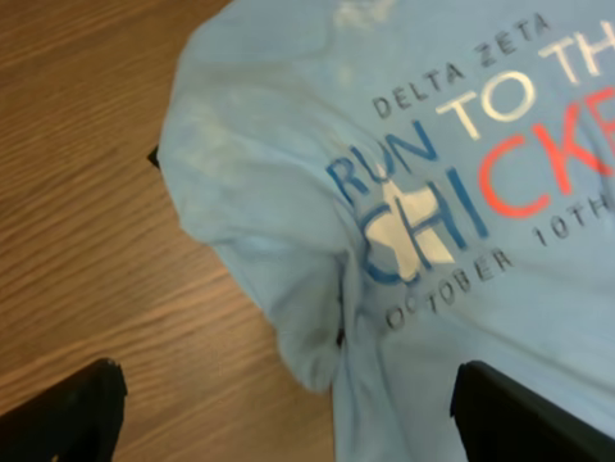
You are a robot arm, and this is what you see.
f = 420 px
the point at (x=267, y=394) distance from viewpoint = 30.3 centimeters
the point at (x=100, y=306) camera range = 30.1 centimeters
3D distance between the point at (x=14, y=356) and the point at (x=267, y=394) = 19.0 centimeters
the point at (x=370, y=175) camera depth = 27.8 centimeters
the point at (x=338, y=279) distance to camera = 30.2 centimeters
the point at (x=222, y=164) depth from viewpoint = 28.1 centimeters
